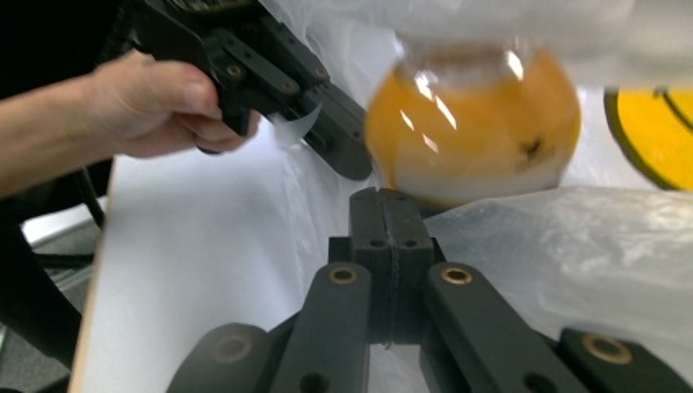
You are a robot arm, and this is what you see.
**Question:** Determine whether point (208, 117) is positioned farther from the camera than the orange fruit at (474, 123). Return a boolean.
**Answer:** True

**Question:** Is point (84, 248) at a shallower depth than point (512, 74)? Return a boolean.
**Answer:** False

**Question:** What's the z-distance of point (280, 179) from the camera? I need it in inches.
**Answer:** 12.0 in

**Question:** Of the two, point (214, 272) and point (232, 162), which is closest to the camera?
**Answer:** Point (214, 272)

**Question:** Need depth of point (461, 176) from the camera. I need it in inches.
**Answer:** 3.2 in

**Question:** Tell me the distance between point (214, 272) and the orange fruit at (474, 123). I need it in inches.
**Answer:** 8.7 in

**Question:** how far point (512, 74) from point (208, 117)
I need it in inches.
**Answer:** 7.0 in

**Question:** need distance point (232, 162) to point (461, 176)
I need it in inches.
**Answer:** 11.5 in

